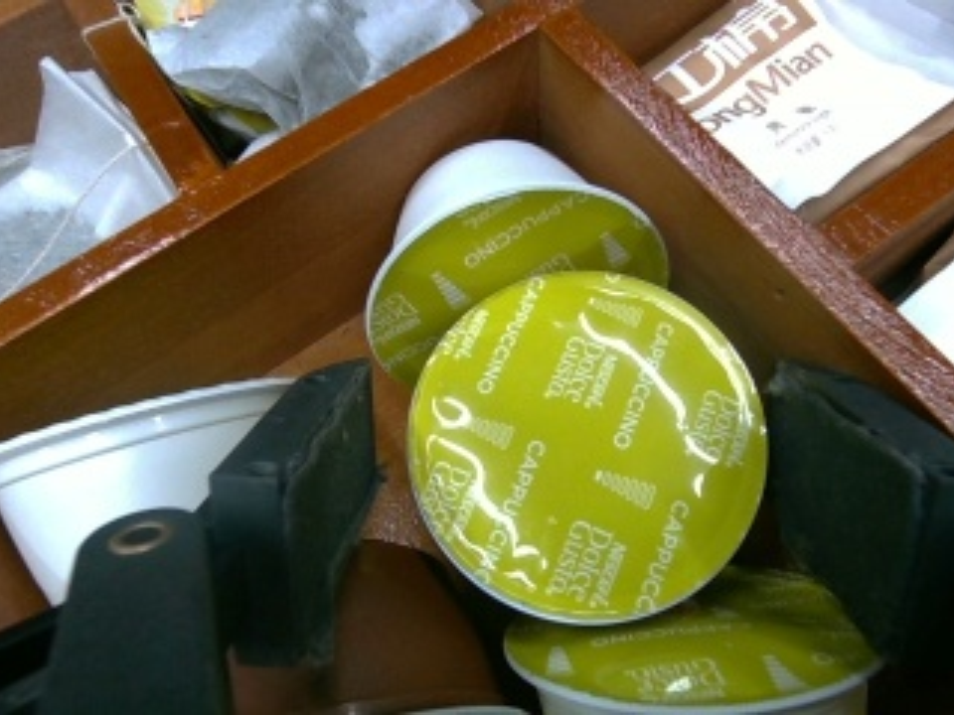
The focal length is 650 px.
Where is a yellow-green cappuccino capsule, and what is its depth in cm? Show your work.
Location: (588, 445)
Edge pixels: (409, 448), (767, 448)
Size in the image = 767 - 409 = 358 px
Real size: about 4.8 cm
Distance = focal length * real size / size in the image = 650 * 4.8 / 358 = 8.7 cm
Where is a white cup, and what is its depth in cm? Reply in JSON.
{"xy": [129, 460], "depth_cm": 8.9}
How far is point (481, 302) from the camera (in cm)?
10.3
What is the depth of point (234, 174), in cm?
10.1
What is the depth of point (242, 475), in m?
0.06
